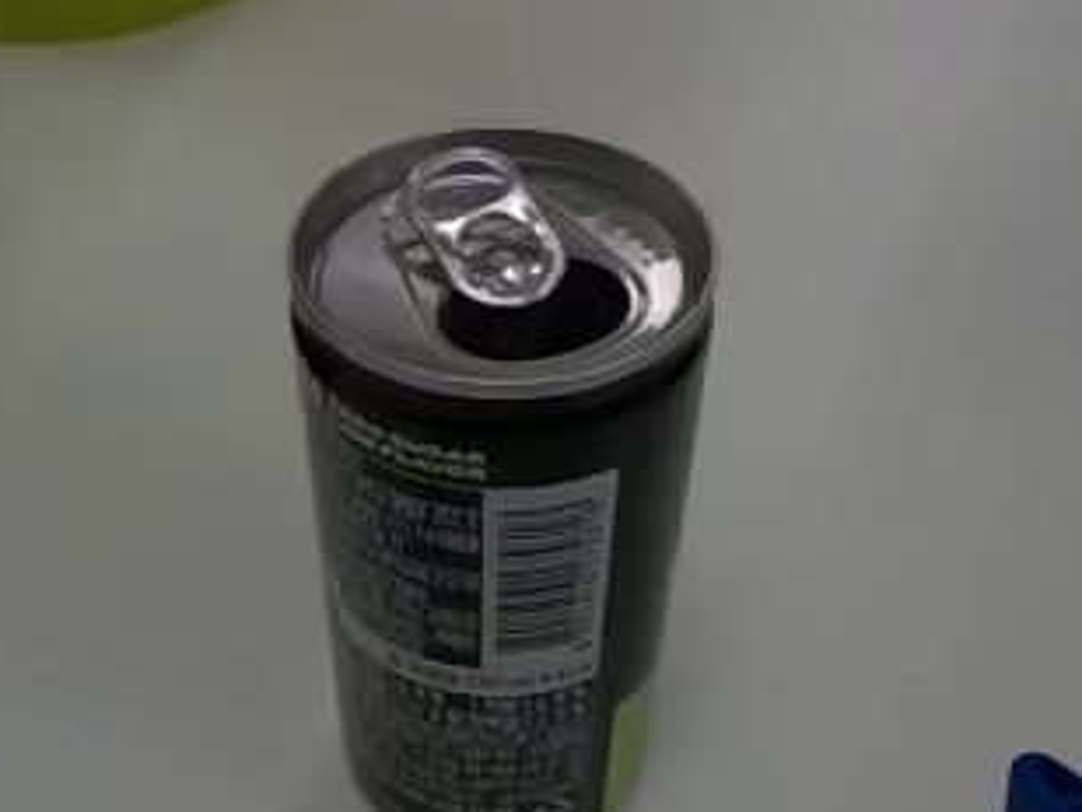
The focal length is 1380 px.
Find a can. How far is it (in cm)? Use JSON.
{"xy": [498, 484], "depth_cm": 16.1}
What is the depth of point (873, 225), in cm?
34.9
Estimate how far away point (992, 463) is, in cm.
29.0
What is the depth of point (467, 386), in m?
0.153
